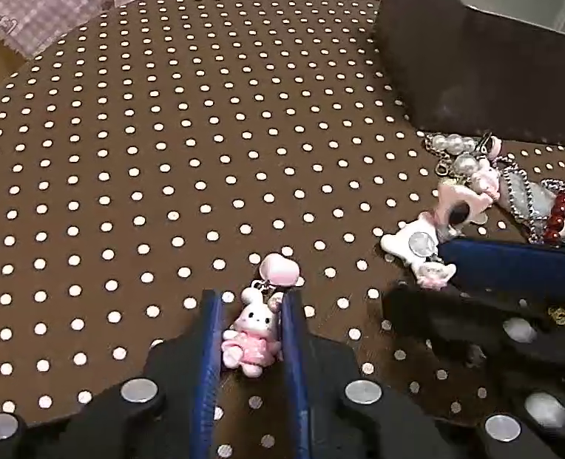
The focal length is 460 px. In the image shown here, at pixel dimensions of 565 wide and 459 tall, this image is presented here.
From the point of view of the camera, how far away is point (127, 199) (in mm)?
156

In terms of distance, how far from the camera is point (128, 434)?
0.223 feet

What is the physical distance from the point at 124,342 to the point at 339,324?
0.214 ft

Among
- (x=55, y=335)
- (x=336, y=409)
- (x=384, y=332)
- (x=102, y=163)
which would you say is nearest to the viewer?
(x=336, y=409)

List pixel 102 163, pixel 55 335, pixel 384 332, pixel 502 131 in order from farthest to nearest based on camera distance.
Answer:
1. pixel 502 131
2. pixel 102 163
3. pixel 384 332
4. pixel 55 335

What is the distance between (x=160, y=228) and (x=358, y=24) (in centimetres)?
19.7

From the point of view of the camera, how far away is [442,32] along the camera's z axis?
0.177 meters

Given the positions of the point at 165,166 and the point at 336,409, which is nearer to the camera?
the point at 336,409

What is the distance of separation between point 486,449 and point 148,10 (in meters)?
0.267

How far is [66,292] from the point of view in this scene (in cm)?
13.0

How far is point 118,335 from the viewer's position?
0.126 meters

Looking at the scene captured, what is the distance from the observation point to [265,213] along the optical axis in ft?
0.534

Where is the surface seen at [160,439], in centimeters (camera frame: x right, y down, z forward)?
(-2.0, 3.6, 7.1)

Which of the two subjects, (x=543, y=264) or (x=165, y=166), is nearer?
(x=543, y=264)

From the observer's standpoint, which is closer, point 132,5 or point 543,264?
point 543,264

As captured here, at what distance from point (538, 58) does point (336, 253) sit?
133 millimetres

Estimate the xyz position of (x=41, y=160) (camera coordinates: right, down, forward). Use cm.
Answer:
(-9.4, -2.6, 15.9)

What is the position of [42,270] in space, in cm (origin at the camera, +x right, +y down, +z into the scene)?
(-7.7, 1.4, 13.2)

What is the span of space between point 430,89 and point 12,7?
3.082 feet

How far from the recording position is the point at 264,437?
11.6 cm

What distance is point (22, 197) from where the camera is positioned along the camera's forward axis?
0.147 meters

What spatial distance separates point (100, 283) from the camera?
0.442ft

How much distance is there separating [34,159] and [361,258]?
0.130 m
